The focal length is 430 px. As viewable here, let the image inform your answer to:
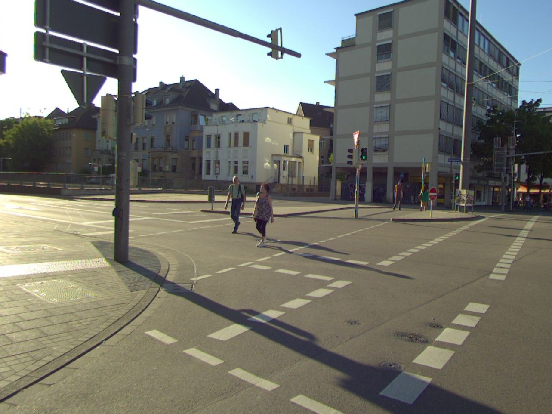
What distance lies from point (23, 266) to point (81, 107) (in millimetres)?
2965

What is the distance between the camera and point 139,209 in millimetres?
21785

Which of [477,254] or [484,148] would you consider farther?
[484,148]

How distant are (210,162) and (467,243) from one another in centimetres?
5228

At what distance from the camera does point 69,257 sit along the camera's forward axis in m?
8.44

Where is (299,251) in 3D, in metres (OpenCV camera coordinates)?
(0.54, 0.98, 9.86)

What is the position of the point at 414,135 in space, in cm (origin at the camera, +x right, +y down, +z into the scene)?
(1344, -667, 4112)

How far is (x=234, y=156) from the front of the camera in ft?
189

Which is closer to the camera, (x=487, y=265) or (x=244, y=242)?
(x=487, y=265)

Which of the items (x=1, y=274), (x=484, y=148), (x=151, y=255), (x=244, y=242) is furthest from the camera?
(x=484, y=148)

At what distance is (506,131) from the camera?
43059 millimetres

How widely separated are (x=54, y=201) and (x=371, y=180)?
29.8 metres

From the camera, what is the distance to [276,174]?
59607 mm

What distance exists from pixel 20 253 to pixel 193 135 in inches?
2480

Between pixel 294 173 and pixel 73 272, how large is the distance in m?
53.9

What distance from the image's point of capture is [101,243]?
35.4 ft

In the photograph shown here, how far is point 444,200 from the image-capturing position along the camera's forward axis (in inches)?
1685

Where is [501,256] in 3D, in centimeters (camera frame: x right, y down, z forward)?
(510, 108, 962)

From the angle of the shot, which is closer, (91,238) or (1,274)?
(1,274)

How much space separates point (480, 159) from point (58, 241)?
47.9 m

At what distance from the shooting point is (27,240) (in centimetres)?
1046

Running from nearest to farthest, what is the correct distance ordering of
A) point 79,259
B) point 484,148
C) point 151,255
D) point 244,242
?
point 79,259, point 151,255, point 244,242, point 484,148

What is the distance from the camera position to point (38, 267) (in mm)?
7437
